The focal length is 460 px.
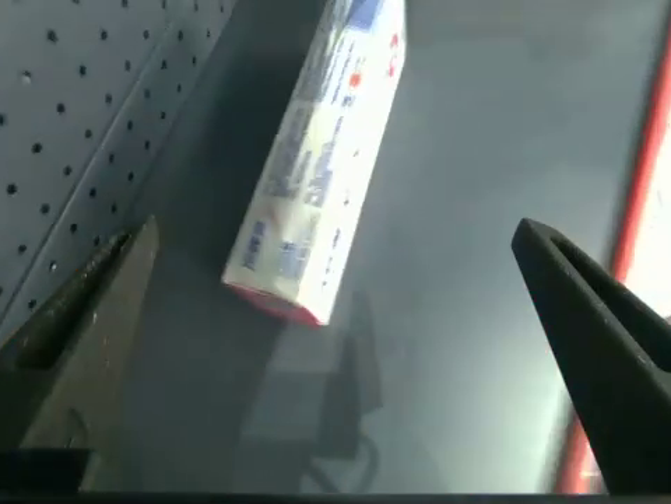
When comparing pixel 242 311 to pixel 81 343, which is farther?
pixel 242 311

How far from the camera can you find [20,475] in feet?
0.20

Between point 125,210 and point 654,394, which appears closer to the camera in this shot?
point 654,394

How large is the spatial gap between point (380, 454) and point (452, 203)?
14.1 centimetres

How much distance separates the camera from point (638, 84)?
11.05 inches

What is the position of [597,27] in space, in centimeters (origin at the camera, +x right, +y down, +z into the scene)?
(16.1, -13.9, 29.6)

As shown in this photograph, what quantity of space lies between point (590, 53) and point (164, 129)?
0.27 metres

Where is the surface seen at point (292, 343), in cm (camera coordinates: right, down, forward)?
(-2.4, 5.0, 24.7)

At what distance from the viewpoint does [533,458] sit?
227 millimetres

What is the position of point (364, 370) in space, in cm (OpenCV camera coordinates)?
(1.4, 6.2, 24.1)

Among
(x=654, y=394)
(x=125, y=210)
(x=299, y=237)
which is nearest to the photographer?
(x=654, y=394)

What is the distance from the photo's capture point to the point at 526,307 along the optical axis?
246 millimetres

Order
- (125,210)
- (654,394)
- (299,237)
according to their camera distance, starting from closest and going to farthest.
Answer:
(654,394), (299,237), (125,210)

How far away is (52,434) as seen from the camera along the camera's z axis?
6.9cm

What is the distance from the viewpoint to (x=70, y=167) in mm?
234

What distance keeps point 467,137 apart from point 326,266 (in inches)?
4.91

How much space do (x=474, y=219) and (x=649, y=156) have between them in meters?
0.10

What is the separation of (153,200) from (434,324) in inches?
7.20

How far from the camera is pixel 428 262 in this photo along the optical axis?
0.26m

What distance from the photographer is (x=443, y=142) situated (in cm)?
28.2

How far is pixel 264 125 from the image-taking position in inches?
11.69

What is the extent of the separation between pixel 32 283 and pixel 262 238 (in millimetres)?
130

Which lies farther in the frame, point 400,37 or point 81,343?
point 400,37
